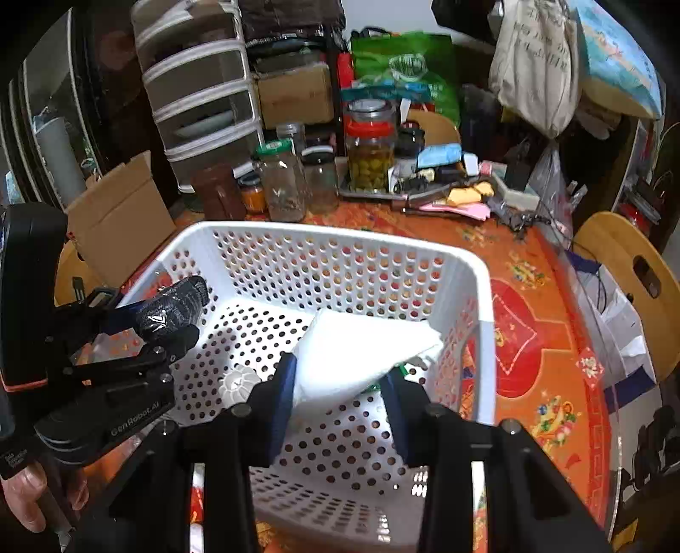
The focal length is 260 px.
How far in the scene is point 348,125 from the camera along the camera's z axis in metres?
0.414

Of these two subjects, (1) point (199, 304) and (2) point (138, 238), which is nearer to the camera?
(1) point (199, 304)

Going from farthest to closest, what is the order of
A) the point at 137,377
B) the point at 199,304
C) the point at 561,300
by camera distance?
1. the point at 561,300
2. the point at 199,304
3. the point at 137,377

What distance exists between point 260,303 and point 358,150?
1.066 feet

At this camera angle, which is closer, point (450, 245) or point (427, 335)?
point (427, 335)

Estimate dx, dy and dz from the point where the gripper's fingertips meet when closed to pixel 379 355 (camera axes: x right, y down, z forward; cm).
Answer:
(1.8, -0.8, -1.6)

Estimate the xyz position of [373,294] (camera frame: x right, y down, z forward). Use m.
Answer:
(0.036, 0.003, 0.258)

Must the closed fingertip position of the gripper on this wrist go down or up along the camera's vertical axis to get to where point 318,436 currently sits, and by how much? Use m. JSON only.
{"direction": "down", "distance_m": 0.094}

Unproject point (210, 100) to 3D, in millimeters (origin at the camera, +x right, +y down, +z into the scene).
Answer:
(-241, -365, 355)

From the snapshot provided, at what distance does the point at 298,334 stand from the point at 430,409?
22.5 centimetres

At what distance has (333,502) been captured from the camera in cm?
15.1

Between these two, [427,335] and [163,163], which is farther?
[163,163]

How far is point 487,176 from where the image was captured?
463 mm

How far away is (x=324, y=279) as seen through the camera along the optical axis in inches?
10.42

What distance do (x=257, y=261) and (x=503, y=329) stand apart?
0.996 feet

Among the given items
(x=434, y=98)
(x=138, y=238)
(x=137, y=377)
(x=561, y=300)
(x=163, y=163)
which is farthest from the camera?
(x=163, y=163)

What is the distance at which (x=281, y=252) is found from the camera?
260 mm

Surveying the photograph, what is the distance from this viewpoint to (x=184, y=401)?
0.786ft

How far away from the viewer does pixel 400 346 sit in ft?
0.376

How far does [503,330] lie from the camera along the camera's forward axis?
0.273m

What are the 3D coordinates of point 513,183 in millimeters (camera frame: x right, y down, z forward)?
(372, -229, 424)

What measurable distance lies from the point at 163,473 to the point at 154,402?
6.8 centimetres

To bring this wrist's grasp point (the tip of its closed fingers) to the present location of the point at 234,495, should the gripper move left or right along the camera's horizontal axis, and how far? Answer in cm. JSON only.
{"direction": "left", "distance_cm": 2.4}

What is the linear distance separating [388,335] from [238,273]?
23.6 centimetres

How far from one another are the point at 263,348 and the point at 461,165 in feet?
1.635

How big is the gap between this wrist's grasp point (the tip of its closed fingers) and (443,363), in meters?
0.126

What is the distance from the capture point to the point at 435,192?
0.418 metres
